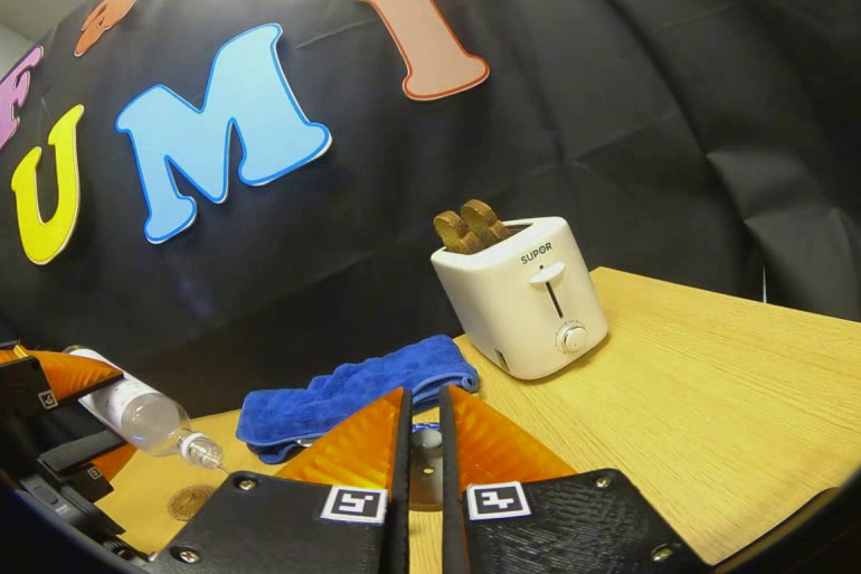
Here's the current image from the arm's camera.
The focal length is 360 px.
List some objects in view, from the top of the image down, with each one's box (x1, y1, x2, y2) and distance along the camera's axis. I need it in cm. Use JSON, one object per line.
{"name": "blue letter M", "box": [116, 23, 331, 243], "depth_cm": 47.4}
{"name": "white toaster", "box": [430, 217, 608, 379], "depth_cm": 30.1}
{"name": "blue towel", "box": [236, 336, 477, 464], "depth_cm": 34.4}

